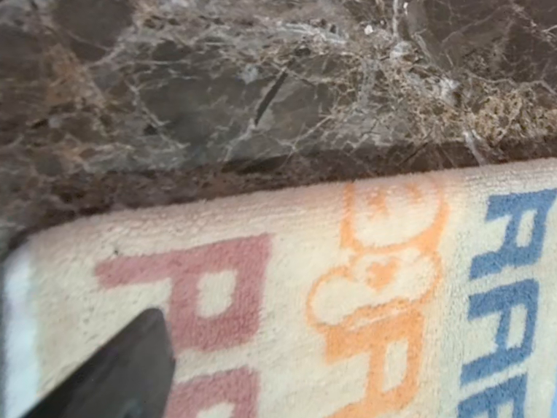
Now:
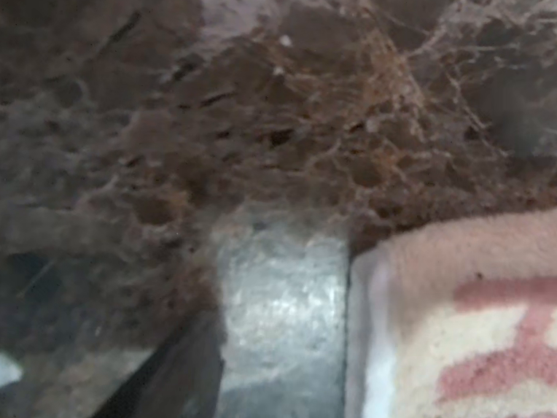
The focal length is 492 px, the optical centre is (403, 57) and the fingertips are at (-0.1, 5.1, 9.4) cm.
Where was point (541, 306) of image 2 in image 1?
[184, 278]
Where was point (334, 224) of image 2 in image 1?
[15, 210]
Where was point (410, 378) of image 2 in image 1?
[58, 353]
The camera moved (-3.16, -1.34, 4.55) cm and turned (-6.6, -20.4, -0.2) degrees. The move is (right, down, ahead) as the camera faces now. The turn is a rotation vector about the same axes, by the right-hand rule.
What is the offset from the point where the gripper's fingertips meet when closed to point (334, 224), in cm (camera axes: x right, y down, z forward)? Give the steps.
Match in image 1: (15, 210)
Lens distortion: small
Corrected for the turn = (15, 210) rotated by (6.6, 20.4, 0.2) degrees = (250, 128)
Disparity in y = 128 - 224 = -96 px
Pixels from centre = 128 - 57 = 71 px
Depth = (focal length * move down - pixels from centre * move ahead) / disparity = (492 * (-1.34) - 71 * 4.55) / (-96) = (-659.28 - 323.05) / (-96) = -982.33 / (-96) = 10.2 cm
Right of the camera: about -1.4 cm
Down from the camera: about 3.2 cm
Offset = (right, down, depth) - fingertips = (-1.4, 3.2, 10.2) - (-0.1, 5.1, 9.4) = (-1.3, -1.9, 0.8) cm
Would closing now pinch that exact spot? no
